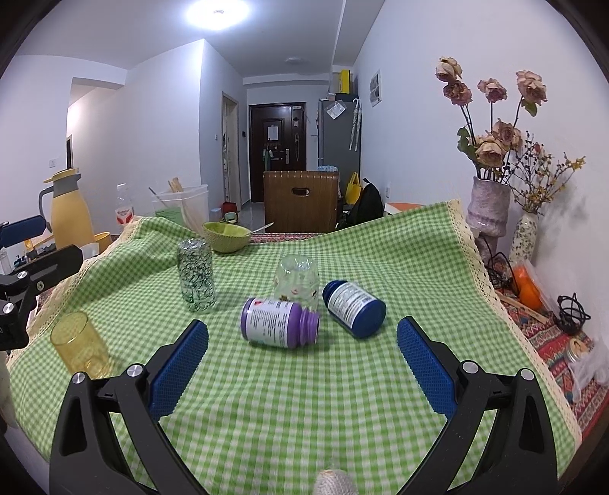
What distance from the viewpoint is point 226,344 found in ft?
1.00

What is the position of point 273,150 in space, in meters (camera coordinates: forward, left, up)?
(4.506, 0.601, 2.086)

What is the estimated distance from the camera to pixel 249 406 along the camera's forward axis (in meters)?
0.21

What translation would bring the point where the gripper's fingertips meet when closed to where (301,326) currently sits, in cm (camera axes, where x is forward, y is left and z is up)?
(15.3, 0.3, -5.6)

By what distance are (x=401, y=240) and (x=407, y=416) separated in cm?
39.6

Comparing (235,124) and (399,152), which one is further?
(235,124)

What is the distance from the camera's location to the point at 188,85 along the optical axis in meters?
2.06

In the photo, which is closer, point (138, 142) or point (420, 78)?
point (420, 78)

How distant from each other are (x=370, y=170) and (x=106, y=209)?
3.68m

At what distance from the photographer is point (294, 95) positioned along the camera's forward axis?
401.0cm

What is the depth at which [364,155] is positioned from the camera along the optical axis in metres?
2.67

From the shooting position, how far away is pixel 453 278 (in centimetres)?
44.3

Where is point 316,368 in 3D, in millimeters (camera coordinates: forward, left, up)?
(271, -17, -146)

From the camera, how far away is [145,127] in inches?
86.29

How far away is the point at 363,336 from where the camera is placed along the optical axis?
314mm

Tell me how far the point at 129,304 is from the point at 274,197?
934 millimetres

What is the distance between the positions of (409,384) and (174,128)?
3.14m

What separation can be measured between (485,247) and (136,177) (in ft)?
11.43

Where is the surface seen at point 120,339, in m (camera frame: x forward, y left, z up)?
(0.276, 0.298, -0.143)

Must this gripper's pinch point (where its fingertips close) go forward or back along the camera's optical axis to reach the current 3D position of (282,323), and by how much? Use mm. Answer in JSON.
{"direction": "forward", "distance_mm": 151}

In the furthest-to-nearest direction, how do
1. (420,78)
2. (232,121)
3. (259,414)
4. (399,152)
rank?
(232,121), (399,152), (420,78), (259,414)

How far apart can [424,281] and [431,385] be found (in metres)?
0.43

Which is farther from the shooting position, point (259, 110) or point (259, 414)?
point (259, 110)

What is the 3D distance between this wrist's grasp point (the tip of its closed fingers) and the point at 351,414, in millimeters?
166

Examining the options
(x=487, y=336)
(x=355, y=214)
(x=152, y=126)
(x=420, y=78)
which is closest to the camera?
(x=487, y=336)

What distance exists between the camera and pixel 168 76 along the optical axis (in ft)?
6.42

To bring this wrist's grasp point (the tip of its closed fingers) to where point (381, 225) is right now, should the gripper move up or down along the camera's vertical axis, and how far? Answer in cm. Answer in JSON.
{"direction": "up", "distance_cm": 10.2}
